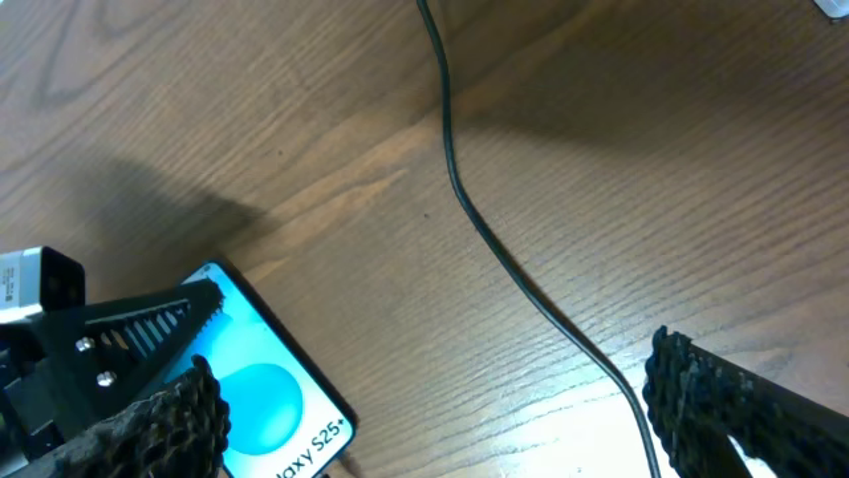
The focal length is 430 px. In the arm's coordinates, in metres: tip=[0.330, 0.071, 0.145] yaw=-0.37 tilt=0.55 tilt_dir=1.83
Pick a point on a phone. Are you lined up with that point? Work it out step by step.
Phone: pixel (293, 418)
Going straight down, the gripper lands at: (516, 302)
Error right in the image ≈ -0.142 m
Error up in the image ≈ -0.083 m
Image right, in the arm's axes = (cos(yaw), sin(yaw)) = (cos(-0.37), sin(-0.37)) = (0.932, -0.362)
Image up, in the arm's axes = (-sin(yaw), cos(yaw)) = (0.362, 0.932)
Move = error right * image right + error up * image up = -0.142 * (0.932, -0.362) + (-0.083) * (0.362, 0.932) = (-0.162, -0.026) m
Goal = tip + move = (0.330, 0.071) + (-0.162, -0.026) = (0.168, 0.045) m
Distance to move = sqrt((-0.162)^2 + (-0.026)^2) = 0.164 m
Lined up (within 0.02 m)? 0.164 >= 0.02, so no
